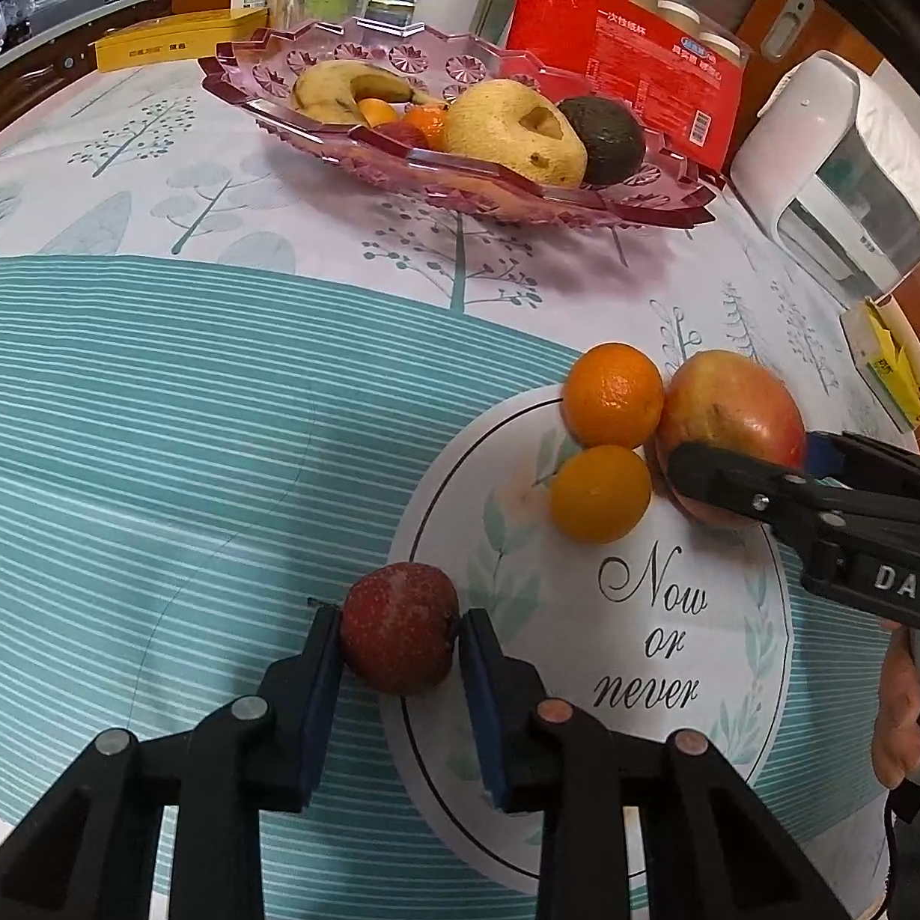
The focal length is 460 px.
**What's the minimum gripper opening that fits around the small dark-red fruit, in inches?**
About 1.1 in.

**For this image, determine the depth of the printed white circle. (Unit: inches)**
About 5.7 in.

**Guess how far the small dark-red fruit is from the lens. (Unit: inches)**
About 3.9 in.

**Now find how far the small dark-red fruit at pixel (x=400, y=639) is from the printed white circle at pixel (x=659, y=636). (Unit: inches)**
About 4.3 in.

